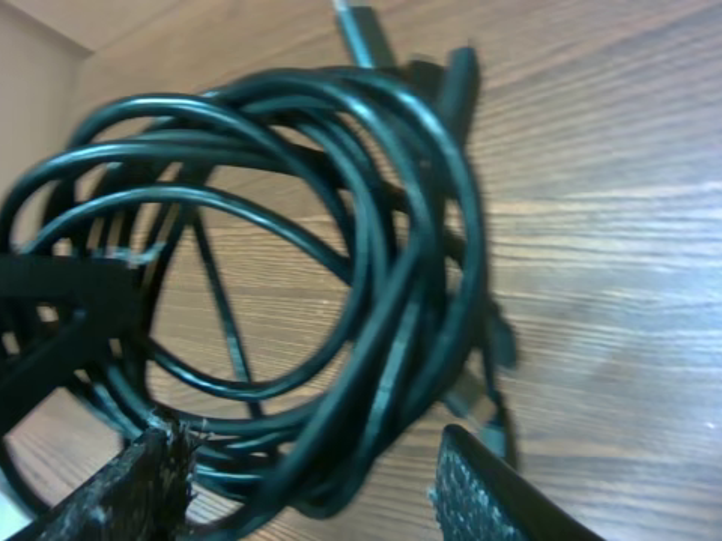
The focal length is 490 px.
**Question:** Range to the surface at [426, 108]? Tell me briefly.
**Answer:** From the viewpoint of this photo, the surface at [426, 108] is 8.2cm away.

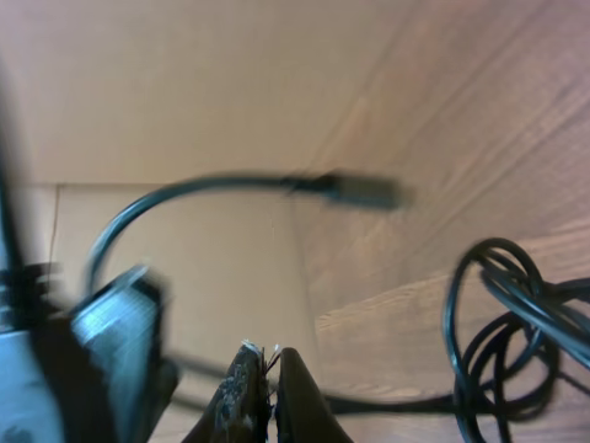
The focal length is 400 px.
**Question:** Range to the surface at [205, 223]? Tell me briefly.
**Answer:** From the viewpoint of this photo, the surface at [205, 223] is 113.1cm away.

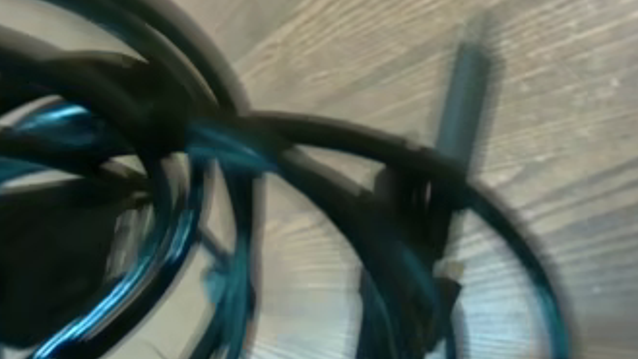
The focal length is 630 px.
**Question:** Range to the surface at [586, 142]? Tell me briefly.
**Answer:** From the viewpoint of this photo, the surface at [586, 142] is 32.8cm away.

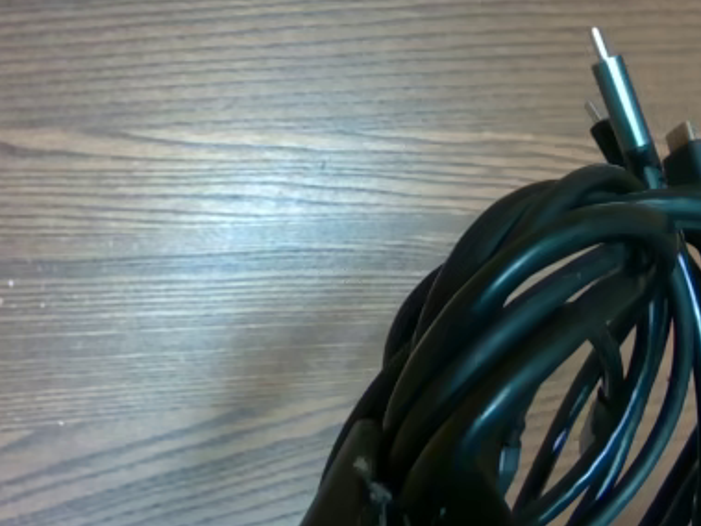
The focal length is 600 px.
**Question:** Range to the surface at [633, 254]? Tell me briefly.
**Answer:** From the viewpoint of this photo, the surface at [633, 254] is 9.3cm away.

